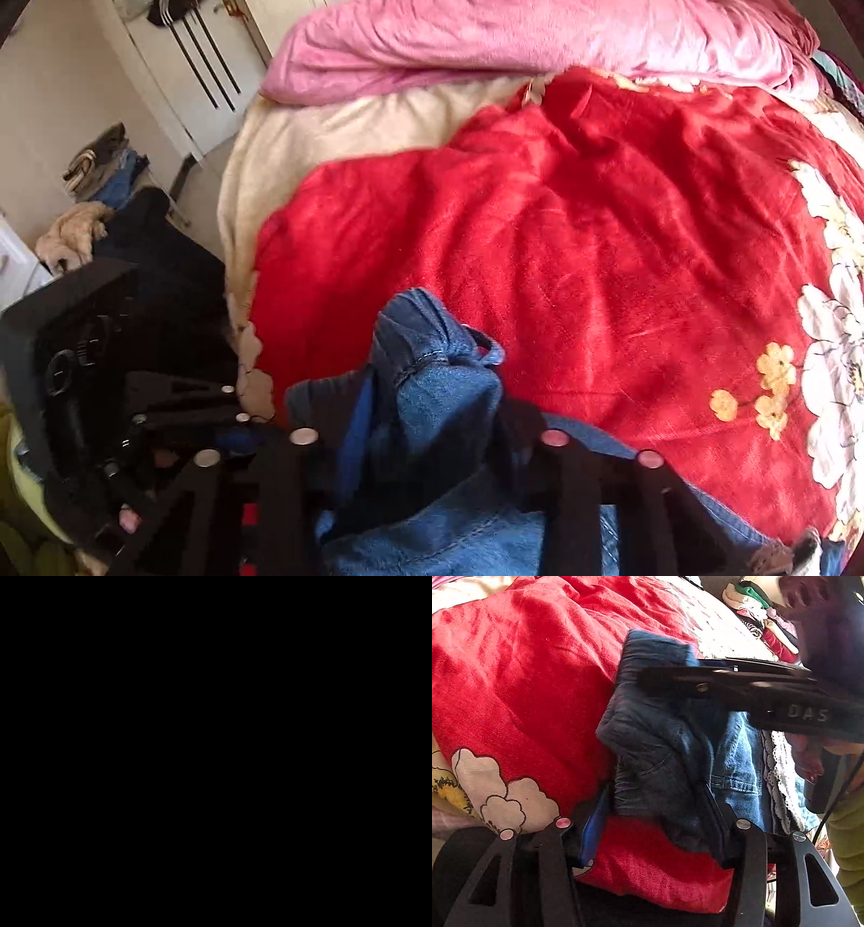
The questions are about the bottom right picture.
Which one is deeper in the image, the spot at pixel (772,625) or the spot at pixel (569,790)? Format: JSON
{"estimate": "spot at pixel (772,625)"}
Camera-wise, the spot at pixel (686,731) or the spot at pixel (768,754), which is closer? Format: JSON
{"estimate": "spot at pixel (686,731)"}
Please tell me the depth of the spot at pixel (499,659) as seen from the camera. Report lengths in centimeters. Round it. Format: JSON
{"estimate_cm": 10}
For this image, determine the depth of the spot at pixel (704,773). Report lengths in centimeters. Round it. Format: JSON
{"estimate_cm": 11}
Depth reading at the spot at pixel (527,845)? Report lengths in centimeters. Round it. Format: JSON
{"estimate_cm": 6}
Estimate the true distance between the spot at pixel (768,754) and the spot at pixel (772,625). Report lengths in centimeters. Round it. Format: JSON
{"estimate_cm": 191}
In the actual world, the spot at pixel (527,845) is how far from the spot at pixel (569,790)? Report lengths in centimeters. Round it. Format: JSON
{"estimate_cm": 4}
